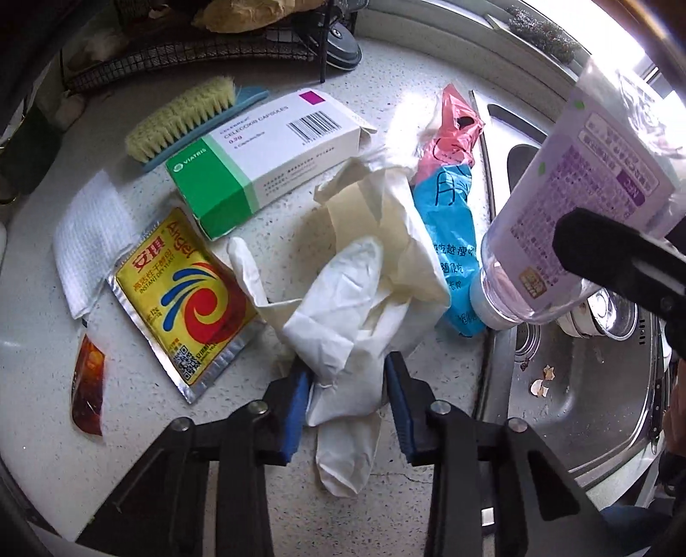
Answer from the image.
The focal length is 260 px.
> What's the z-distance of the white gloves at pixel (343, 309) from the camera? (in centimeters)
9.4 cm.
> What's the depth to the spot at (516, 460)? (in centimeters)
4.9 cm.
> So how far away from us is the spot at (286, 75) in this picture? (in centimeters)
17.4 cm.
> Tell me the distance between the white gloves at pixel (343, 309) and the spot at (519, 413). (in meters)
0.150 m.
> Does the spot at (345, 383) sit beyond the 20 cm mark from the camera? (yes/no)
No.
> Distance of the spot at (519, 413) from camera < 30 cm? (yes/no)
Yes.
